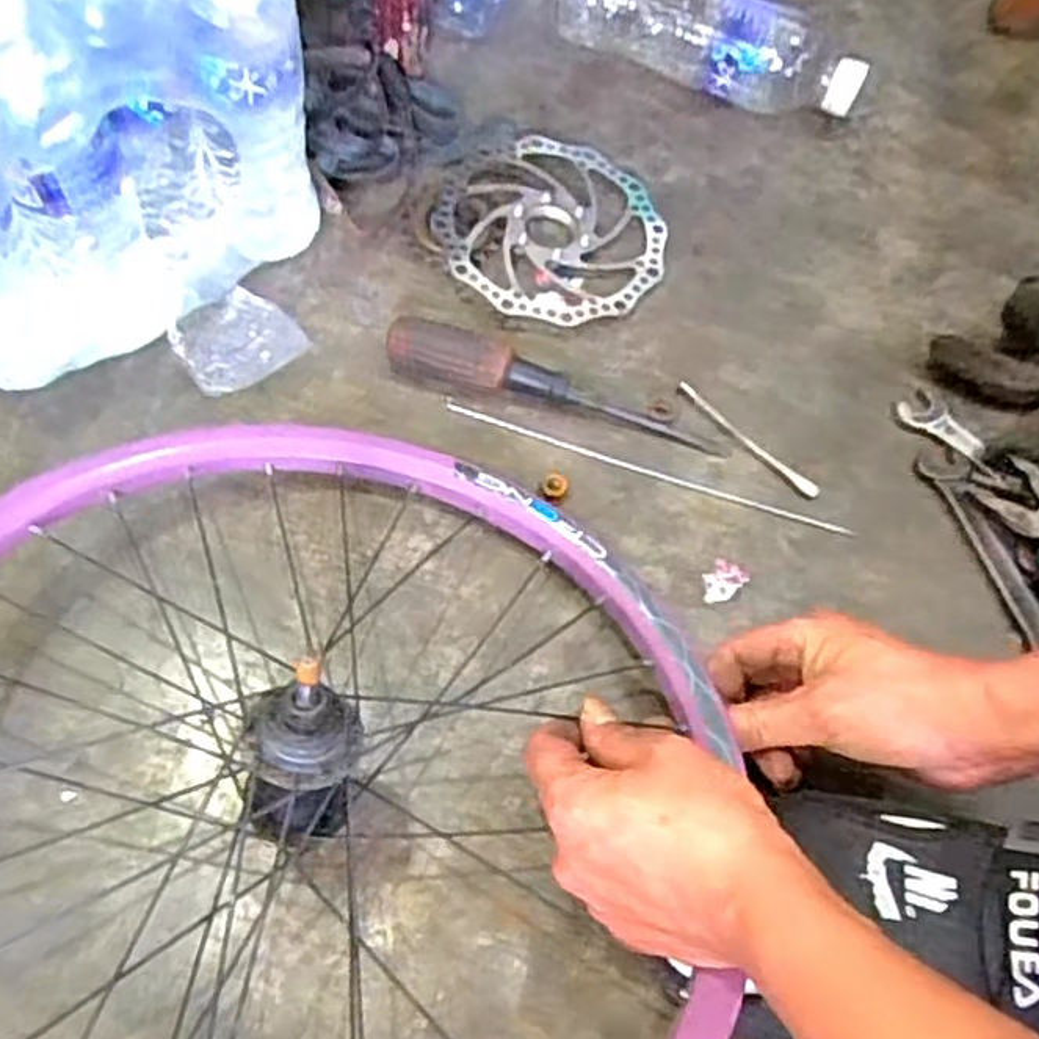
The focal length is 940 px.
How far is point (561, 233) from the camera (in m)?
0.62
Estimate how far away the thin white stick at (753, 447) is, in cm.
57.0
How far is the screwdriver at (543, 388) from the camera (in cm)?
56.6
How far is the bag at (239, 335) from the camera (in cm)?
58.1
